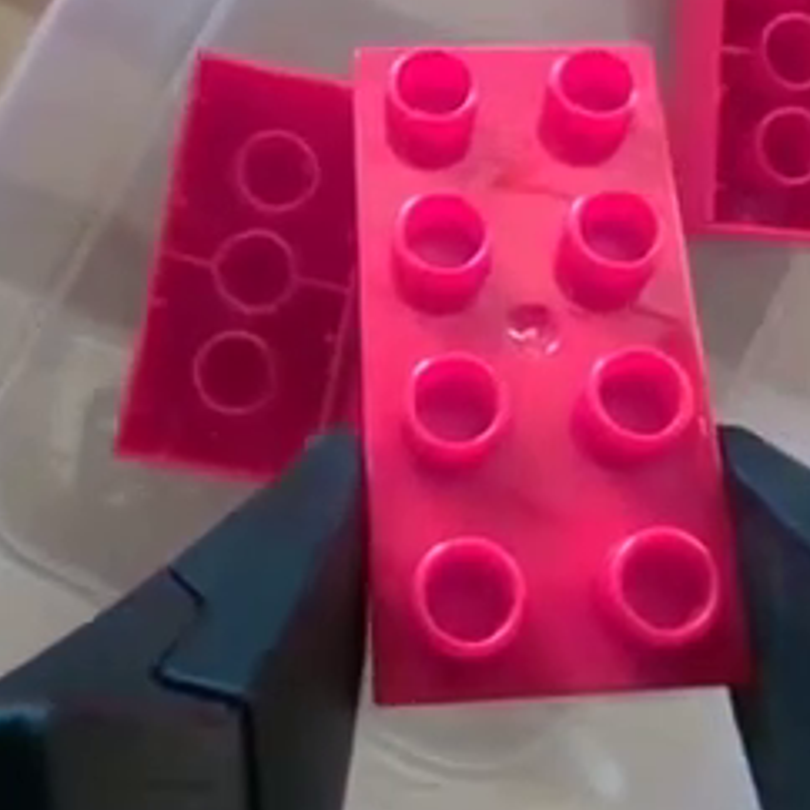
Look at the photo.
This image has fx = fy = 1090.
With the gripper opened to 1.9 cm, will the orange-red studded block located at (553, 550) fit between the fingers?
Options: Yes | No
No
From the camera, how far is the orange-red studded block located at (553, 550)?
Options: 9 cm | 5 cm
9 cm
